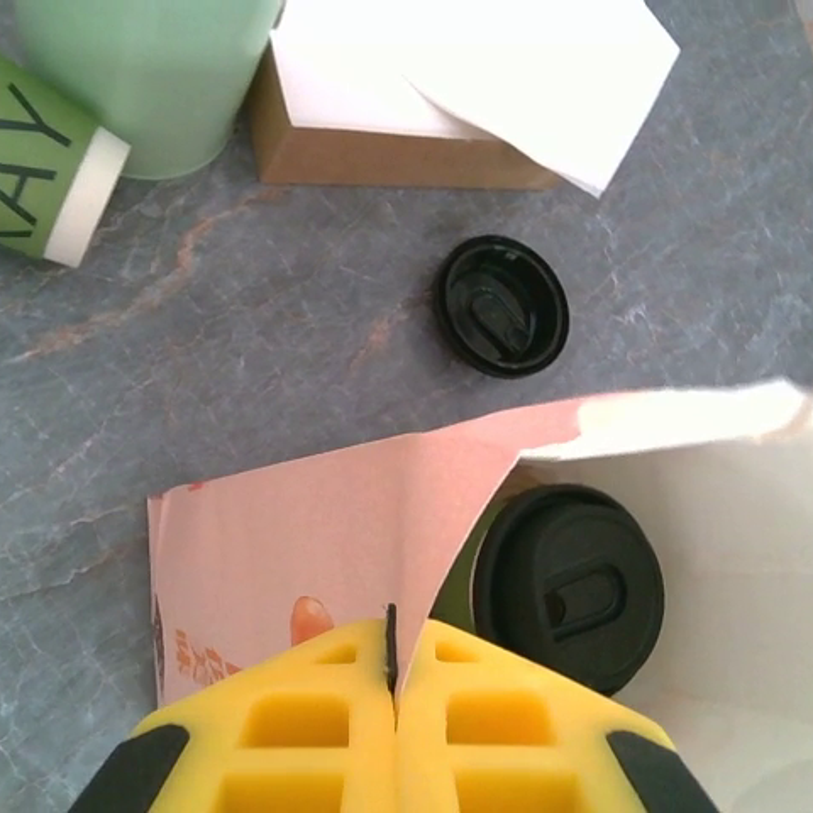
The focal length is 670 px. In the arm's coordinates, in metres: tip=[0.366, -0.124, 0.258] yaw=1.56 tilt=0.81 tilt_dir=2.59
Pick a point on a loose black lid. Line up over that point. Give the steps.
Loose black lid: pixel (505, 305)
Going straight down, the gripper lands at: (152, 589)
Gap right in the picture ~ 0.202 m
Gap up in the picture ~ 0.169 m
Picture right, in the arm's axes = (cos(yaw), sin(yaw)) = (cos(1.56), sin(1.56)) = (0.011, 1.000)
Picture up, in the arm's axes = (-sin(yaw), cos(yaw)) = (-1.000, 0.011)
Move = gap right * picture right + gap up * picture up = 0.202 * (0.011, 1.000) + 0.169 * (-1.000, 0.011) = (-0.167, 0.204) m
Goal = tip + move = (0.366, -0.124) + (-0.167, 0.204) = (0.199, 0.080) m
Length of the move = sqrt((-0.167)**2 + 0.204**2) = 0.264 m
Lined up already (within 0.02 m)? 0.264 >= 0.02, so no
